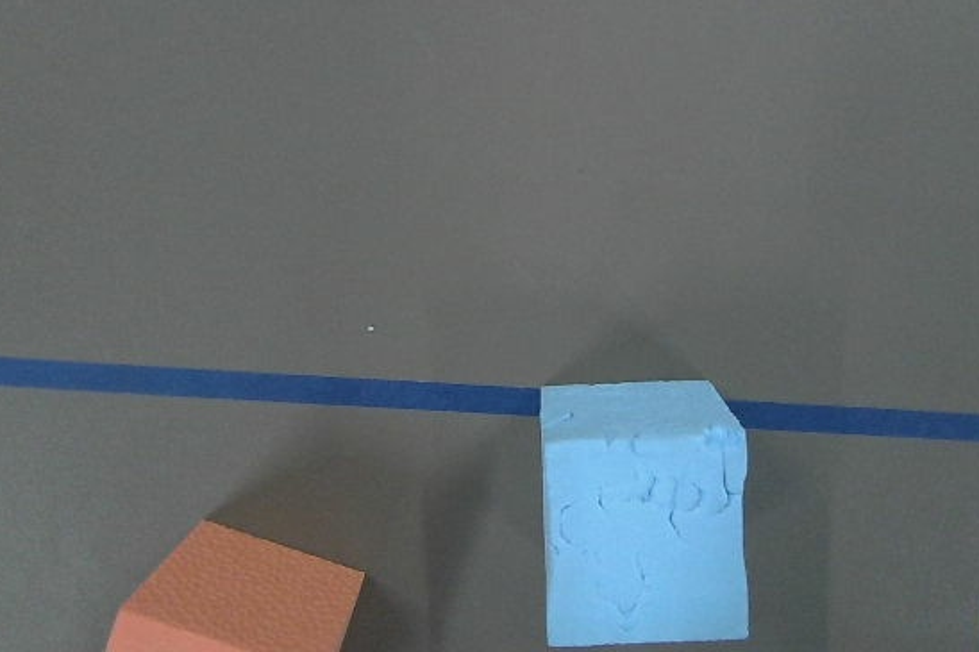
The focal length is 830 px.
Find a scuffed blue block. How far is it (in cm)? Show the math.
Pixel: (644, 459)
Endpoints: (545, 516), (741, 510)
Size in the image = √((741 − 545)² + (516 − 510)²) = 196 px
Real size ≈ 5.4 cm
Depth = focal length × real size ÷ size in the image = 830 × 5.4 ÷ 196 = 22.9 cm
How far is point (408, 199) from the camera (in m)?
0.282
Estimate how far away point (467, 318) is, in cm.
28.6
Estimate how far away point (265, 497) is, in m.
0.288
